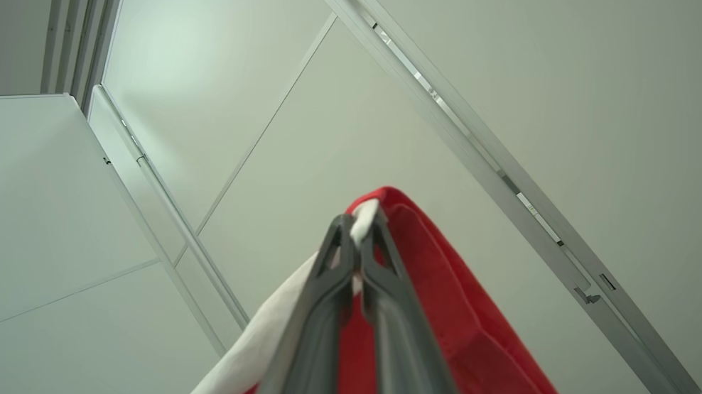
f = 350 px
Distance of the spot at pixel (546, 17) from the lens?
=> Approximately 0.466 m.
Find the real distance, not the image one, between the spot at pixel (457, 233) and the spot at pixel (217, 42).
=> Approximately 0.700 m.
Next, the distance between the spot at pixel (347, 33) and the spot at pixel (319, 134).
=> Approximately 0.197 m.
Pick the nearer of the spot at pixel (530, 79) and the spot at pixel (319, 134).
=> The spot at pixel (530, 79).
